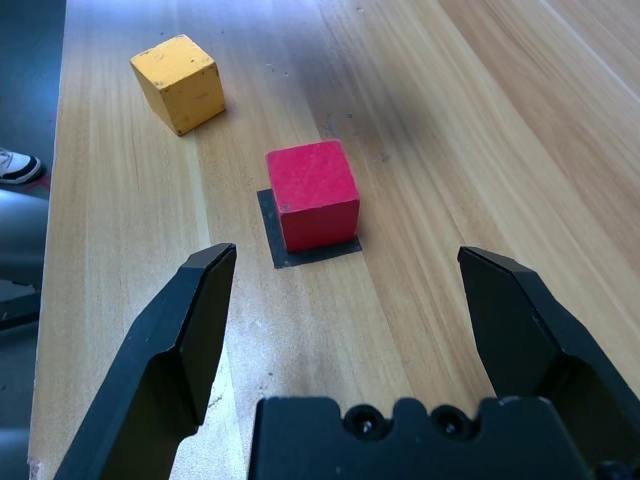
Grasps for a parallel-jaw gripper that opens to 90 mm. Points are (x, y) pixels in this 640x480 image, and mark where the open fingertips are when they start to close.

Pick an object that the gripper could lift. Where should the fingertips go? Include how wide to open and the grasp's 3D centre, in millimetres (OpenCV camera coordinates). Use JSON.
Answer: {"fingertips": [[143, 120], [224, 77]], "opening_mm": 63, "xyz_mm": [-87, -95, 265]}

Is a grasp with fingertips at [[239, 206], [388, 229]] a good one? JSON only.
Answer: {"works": true}

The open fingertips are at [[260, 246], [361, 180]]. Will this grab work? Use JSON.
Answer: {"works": true}

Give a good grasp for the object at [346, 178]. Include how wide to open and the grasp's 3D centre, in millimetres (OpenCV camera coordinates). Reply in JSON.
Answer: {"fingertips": [[256, 219], [366, 197]], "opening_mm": 62, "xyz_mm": [-1, -17, 219]}

